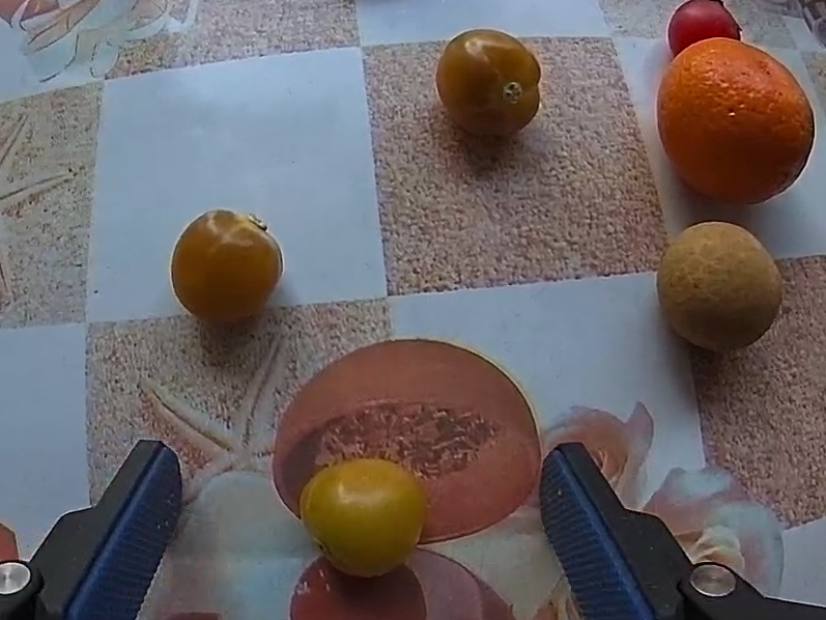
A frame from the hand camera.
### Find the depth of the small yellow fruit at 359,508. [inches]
4 in.

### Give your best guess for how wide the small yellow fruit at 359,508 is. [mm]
22 mm.

